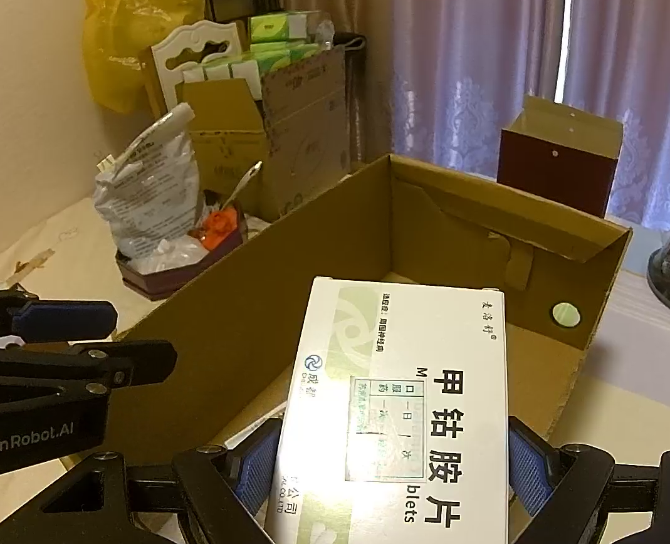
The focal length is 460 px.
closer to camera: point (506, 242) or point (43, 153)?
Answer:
Of point (506, 242) and point (43, 153), nearest the camera position is point (506, 242).
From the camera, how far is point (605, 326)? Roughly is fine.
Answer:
The camera sees point (605, 326) at a depth of 38 cm.
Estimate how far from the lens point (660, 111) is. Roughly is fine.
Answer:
Point (660, 111) lies at roughly 106 cm from the camera.
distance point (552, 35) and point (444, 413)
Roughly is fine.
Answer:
Point (444, 413) lies at a distance from point (552, 35) of about 138 cm.
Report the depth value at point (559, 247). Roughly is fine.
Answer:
Point (559, 247) appears at a camera distance of 32 cm.
